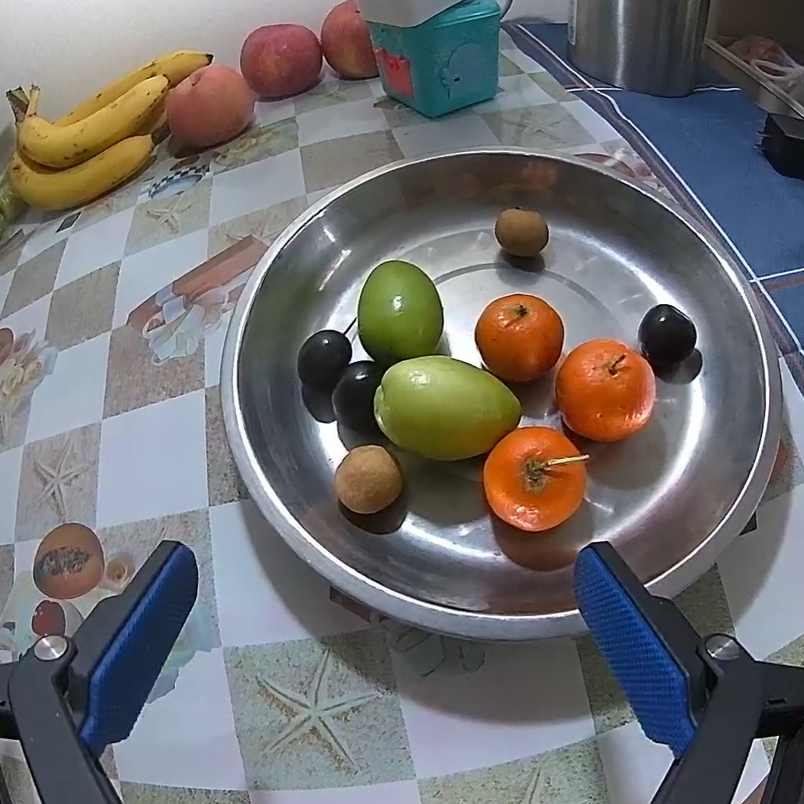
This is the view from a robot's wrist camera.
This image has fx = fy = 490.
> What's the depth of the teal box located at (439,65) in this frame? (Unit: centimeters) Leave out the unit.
26.6
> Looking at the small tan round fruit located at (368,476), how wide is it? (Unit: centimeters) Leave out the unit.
2.4
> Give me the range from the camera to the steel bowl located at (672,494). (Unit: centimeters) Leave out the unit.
16.7
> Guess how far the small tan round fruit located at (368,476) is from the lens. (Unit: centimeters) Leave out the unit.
17.3
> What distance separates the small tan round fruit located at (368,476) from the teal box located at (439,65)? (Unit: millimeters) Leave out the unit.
276
